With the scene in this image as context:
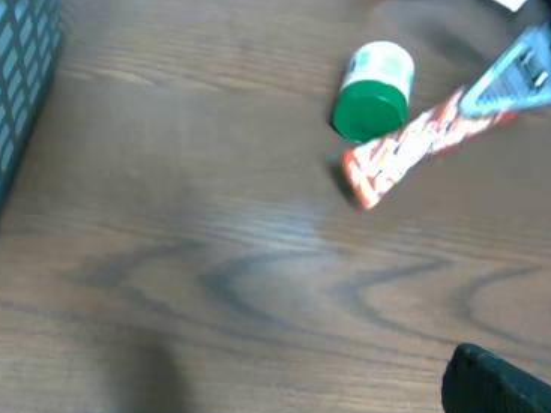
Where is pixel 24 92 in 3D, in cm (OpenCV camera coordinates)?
(-20.7, -9.5, 37.7)

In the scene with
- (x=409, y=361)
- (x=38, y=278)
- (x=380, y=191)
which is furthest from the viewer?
(x=380, y=191)

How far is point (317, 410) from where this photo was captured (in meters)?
0.374

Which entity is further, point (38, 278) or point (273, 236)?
point (273, 236)

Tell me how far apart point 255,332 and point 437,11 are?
1.595ft

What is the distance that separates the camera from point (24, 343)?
34.7cm

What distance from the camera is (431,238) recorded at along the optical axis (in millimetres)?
473

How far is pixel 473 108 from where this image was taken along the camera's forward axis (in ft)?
1.500

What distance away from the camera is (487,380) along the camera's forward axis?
0.086 metres

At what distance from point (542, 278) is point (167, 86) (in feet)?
1.317

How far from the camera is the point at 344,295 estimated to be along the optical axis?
0.426 m

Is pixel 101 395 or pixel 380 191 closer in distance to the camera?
pixel 101 395

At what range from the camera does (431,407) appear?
1.297 ft

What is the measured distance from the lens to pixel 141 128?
46.5cm

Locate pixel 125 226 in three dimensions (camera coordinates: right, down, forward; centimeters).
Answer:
(-13.1, 1.7, 41.1)

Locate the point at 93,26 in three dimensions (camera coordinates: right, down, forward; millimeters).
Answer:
(-204, -203, 521)

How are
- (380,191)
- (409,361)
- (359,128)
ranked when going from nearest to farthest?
(409,361), (380,191), (359,128)

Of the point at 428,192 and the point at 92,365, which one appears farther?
the point at 428,192

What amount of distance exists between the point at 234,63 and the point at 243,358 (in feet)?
1.033

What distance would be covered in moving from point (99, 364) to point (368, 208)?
0.903 ft

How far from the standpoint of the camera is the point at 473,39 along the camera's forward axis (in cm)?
63.1

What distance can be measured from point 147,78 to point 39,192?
0.169 metres

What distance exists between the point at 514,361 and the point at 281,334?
7.64 inches
